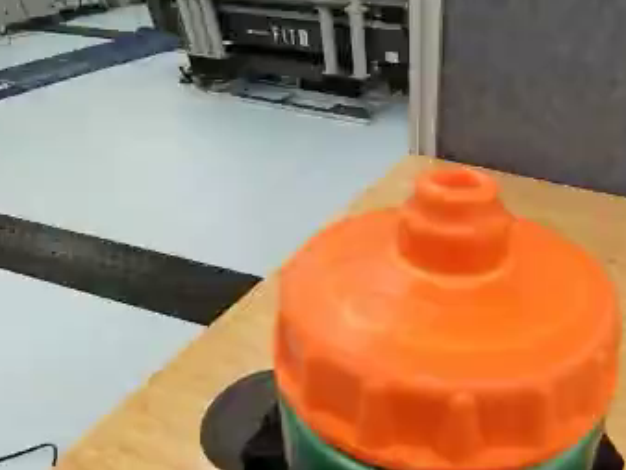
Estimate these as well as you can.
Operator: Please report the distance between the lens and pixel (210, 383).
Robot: 0.39 m
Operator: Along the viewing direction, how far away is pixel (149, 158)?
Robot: 2.70 m
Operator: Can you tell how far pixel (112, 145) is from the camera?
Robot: 2.90 m
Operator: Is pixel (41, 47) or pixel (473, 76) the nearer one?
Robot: pixel (473, 76)
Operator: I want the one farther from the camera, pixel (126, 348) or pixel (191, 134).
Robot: pixel (191, 134)
